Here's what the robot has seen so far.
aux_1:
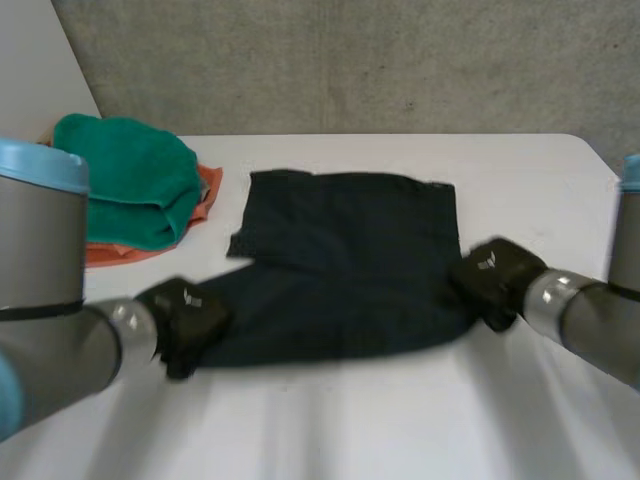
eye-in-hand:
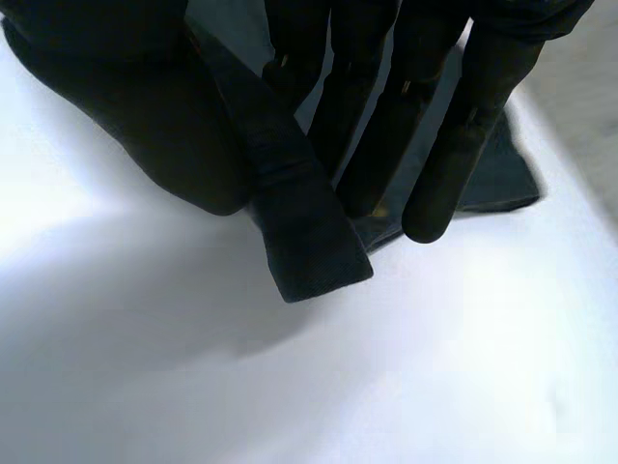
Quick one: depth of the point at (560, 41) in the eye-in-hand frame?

52.8 centimeters

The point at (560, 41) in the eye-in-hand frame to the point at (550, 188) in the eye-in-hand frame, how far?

23.5 centimeters

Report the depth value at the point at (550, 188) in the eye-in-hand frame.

45.4 centimeters

